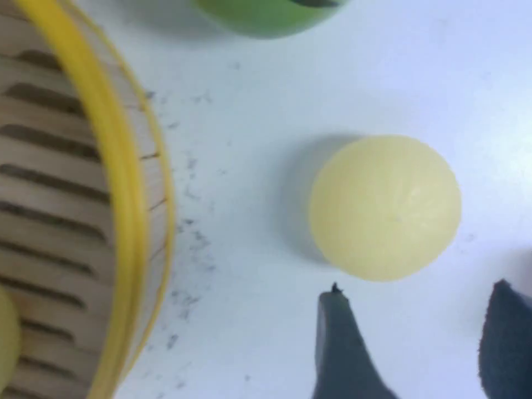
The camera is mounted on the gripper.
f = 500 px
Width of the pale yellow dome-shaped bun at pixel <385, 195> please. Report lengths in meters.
Around 0.052 metres.

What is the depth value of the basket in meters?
Around 0.193 metres.

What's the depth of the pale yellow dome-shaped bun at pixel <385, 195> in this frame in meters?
Around 0.173 metres.

